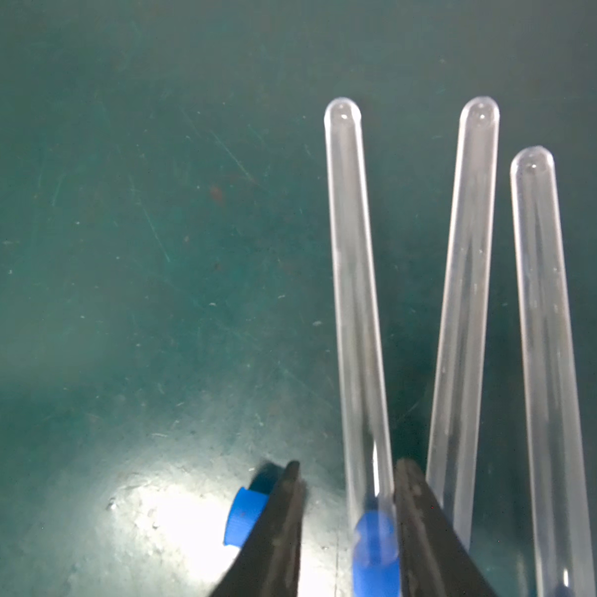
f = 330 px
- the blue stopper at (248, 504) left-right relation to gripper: left
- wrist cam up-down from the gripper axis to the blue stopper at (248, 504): down by 2.4cm
